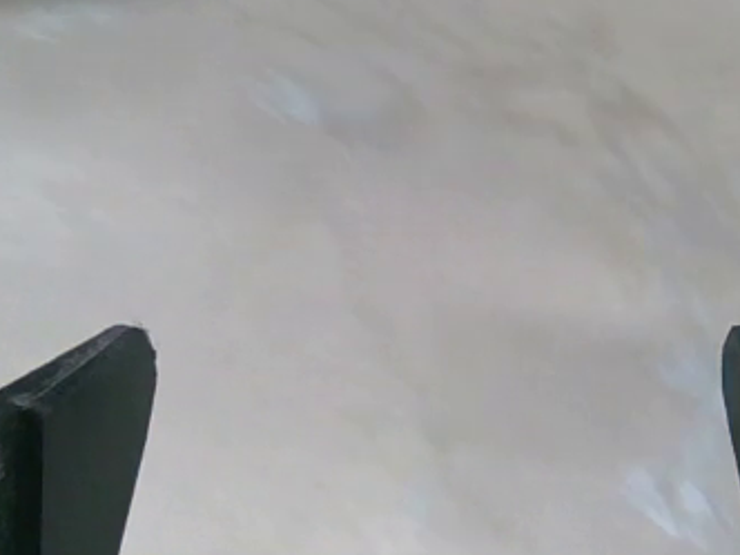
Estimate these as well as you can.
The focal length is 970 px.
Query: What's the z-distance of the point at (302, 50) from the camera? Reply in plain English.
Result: It's about 306 millimetres away.
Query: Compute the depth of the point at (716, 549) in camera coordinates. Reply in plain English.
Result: About 305 millimetres from the camera.
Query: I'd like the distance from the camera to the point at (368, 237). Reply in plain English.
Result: Maybe 307 millimetres.
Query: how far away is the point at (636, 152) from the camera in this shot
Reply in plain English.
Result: Depth: 301 millimetres.
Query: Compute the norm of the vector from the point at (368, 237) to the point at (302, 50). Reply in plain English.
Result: 63 millimetres
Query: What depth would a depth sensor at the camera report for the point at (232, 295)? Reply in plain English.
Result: Depth: 311 millimetres.
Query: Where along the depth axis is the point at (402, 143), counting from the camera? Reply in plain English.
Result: The depth is 305 millimetres.
